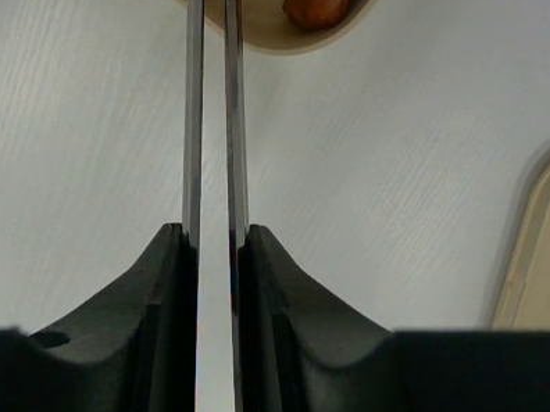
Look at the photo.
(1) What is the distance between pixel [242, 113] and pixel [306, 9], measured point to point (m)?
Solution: 0.062 meters.
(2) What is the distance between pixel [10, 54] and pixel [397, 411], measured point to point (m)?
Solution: 0.249 meters.
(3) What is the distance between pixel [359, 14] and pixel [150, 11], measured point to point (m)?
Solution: 0.092 meters.
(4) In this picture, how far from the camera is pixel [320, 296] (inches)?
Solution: 3.9 inches.
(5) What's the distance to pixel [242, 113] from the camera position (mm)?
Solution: 251 millimeters.
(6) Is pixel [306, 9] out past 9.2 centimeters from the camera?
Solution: Yes.
